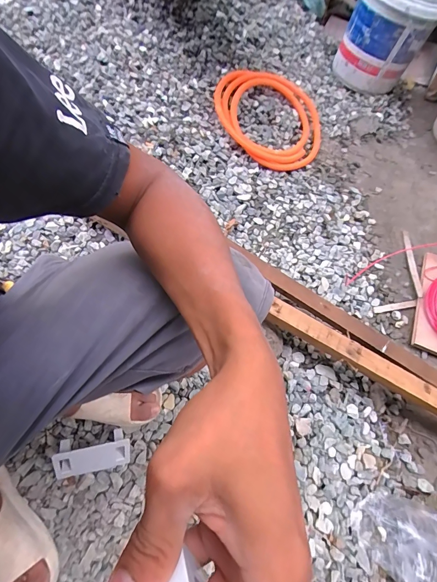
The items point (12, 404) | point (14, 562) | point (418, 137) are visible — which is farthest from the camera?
point (418, 137)

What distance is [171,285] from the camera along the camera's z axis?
256mm

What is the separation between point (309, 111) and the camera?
1154 millimetres

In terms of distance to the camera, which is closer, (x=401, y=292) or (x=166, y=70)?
(x=401, y=292)

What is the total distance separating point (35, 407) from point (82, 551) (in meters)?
0.390

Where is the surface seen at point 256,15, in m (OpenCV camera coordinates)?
(0.148, -1.084, 1.296)

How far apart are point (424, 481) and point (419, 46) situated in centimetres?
123.5

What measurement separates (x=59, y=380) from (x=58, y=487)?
367 mm

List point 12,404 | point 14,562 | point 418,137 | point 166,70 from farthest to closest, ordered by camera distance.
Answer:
1. point 418,137
2. point 166,70
3. point 14,562
4. point 12,404

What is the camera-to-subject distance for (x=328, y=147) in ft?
3.789

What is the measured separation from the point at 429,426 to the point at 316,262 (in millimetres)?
477

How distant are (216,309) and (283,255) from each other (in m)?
0.742

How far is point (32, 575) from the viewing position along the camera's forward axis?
1.584 feet

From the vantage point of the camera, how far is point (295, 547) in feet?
0.391

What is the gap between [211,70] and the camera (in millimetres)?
1123

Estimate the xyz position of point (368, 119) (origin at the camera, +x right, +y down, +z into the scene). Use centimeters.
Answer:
(52.9, -60.6, 116.1)

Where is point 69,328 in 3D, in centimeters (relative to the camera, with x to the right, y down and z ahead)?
(-14.7, 3.7, 32.5)

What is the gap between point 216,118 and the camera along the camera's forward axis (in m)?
1.067

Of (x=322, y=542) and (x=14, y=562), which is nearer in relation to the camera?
(x=14, y=562)

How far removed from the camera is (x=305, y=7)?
4.364ft

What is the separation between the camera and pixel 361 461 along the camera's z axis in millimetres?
698

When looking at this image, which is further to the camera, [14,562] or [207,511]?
[14,562]

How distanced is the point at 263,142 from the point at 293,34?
56.0 cm
